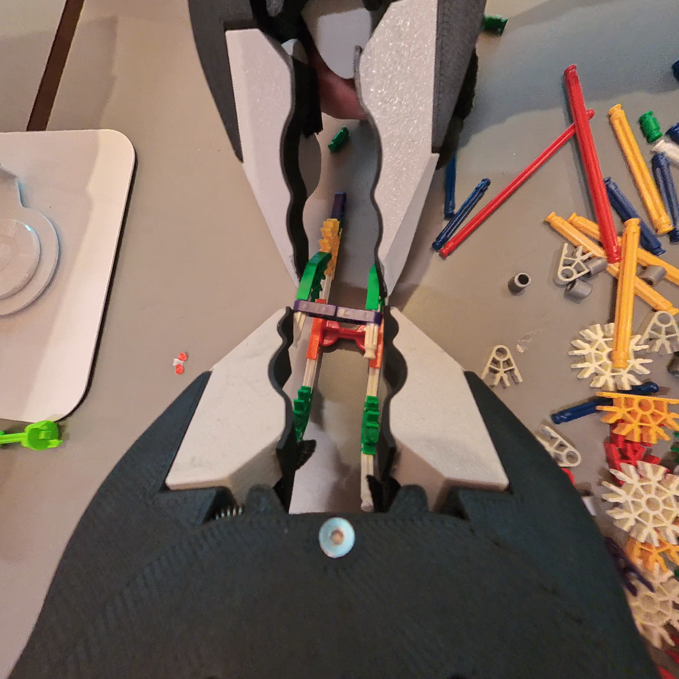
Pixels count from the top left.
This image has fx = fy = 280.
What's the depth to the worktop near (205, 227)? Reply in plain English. Roughly 20.8 cm from the viewpoint.
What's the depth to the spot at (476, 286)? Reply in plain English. Roughly 17.8 cm from the viewpoint.
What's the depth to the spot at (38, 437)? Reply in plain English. Roughly 18.4 cm from the viewpoint.
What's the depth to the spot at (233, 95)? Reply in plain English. Roughly 11.2 cm from the viewpoint.
